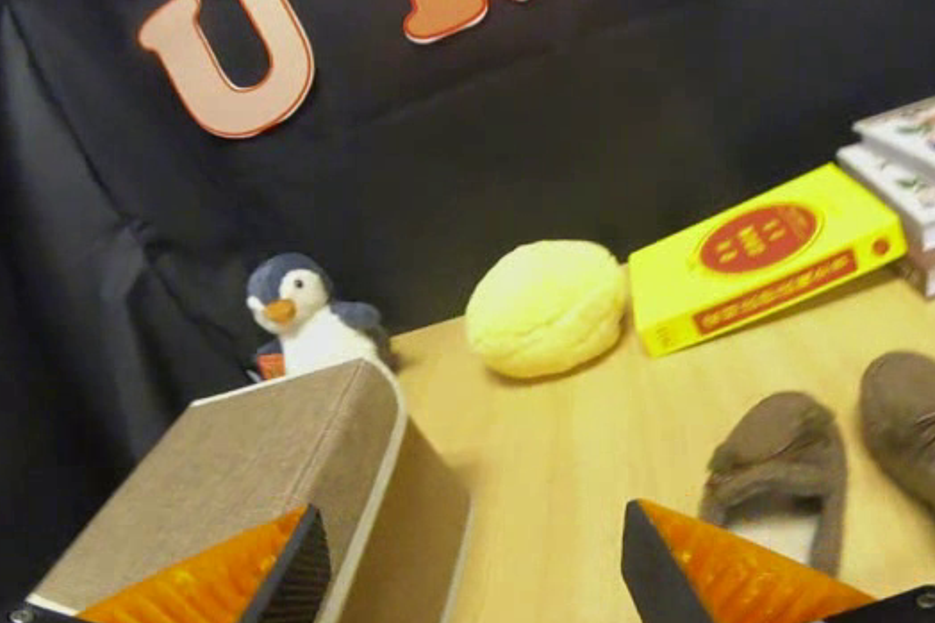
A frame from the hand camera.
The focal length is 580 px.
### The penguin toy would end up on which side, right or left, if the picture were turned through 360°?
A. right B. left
B.

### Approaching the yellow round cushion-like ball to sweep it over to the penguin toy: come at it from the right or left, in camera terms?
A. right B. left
A.

